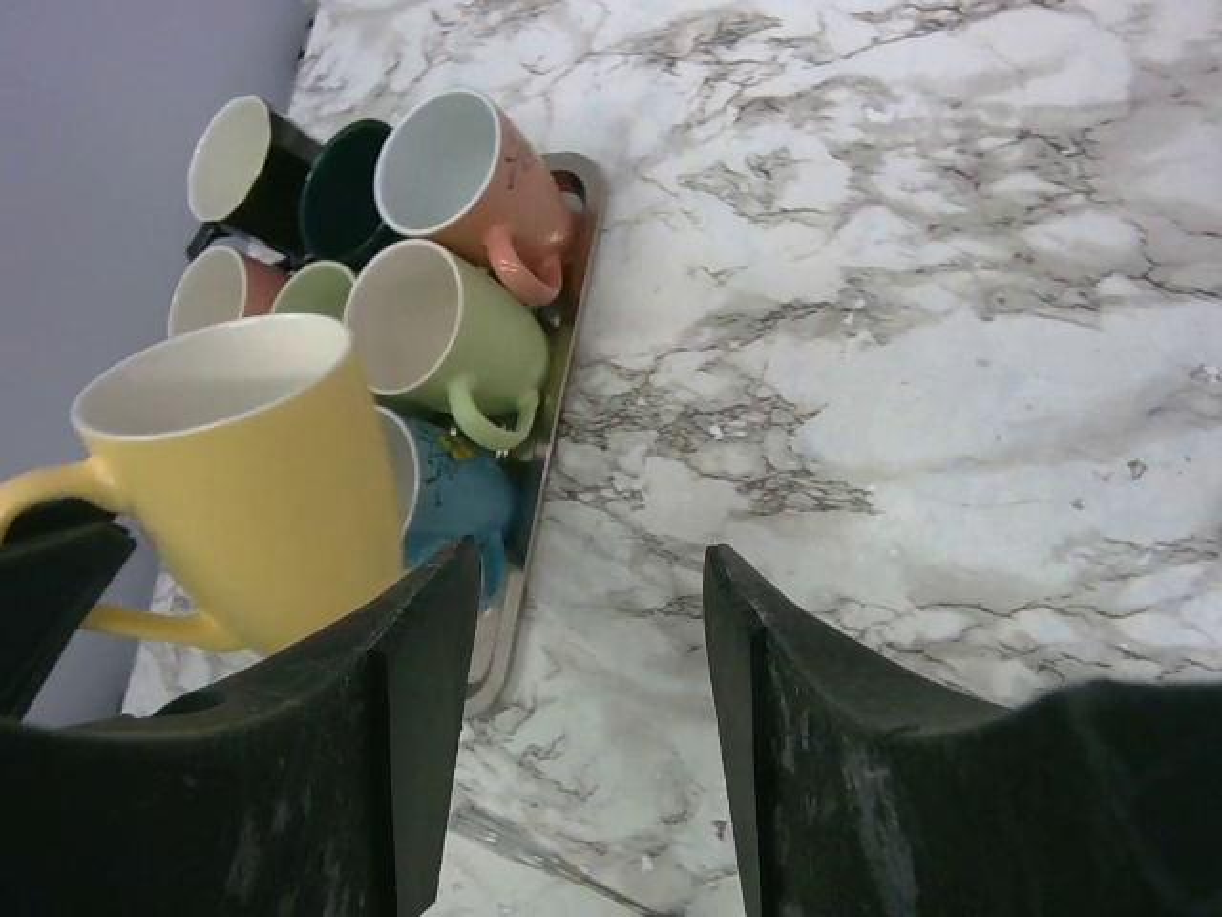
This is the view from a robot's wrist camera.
(1) Would turning the camera to the right make the yellow handle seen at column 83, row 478 drift toward the edge of the frame?
Solution: Yes
(2) From the viewpoint of someone standing in front of the camera but facing away from the lens, on which side, right or left, does the yellow handle sit relative to the light green mug seen at column 489, row 373?
Solution: Left
(3) Cropping away the half of the image without the yellow mug seen at column 235, row 434, which half would be kept, left or right?
Solution: Left
(4) To keep the yellow mug seen at column 235, row 434 from colliding with the blue mug seen at column 451, row 486, which sideways direction in the image should it not be moved, left or right?
Solution: Right
(5) If a robot cleared objects in order of distance from the camera, nearest first, would the light green mug seen at column 489, row 373 be cleared before the yellow mug seen at column 235, row 434?
Solution: No
